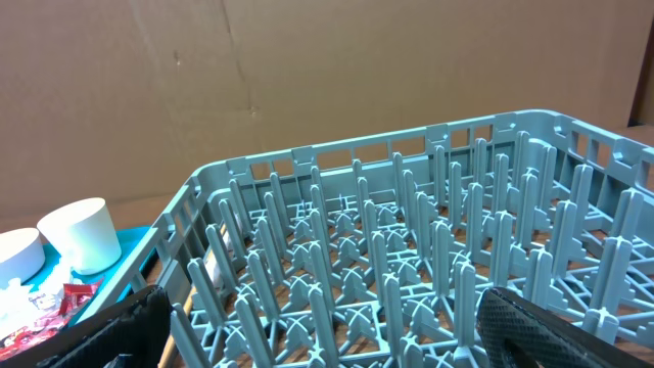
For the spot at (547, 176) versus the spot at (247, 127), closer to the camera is the spot at (547, 176).
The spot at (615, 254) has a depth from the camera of 231 mm.
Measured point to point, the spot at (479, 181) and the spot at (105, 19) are 622 mm apart.
